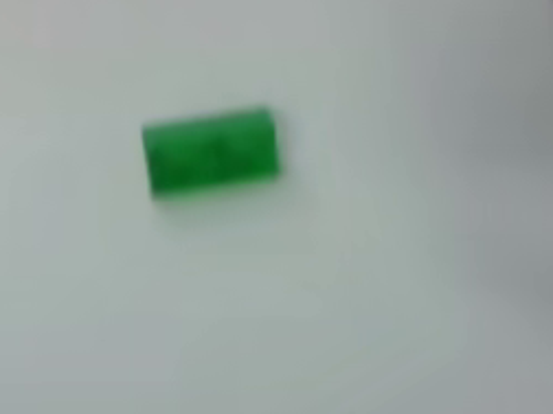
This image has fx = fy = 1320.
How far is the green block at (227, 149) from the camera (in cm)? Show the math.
True span ≈ 3.0 cm
Endpoints: (148, 162), (274, 142)
Span in the image = sqrt((274 - 148)^2 + (162 - 142)^2) = 128 px
Distance from the camera = focal length * true span / span in the image = 1320 * 3.0 / 128 = 30.9 cm
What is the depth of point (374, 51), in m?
0.333
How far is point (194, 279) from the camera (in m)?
0.310
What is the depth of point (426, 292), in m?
0.308
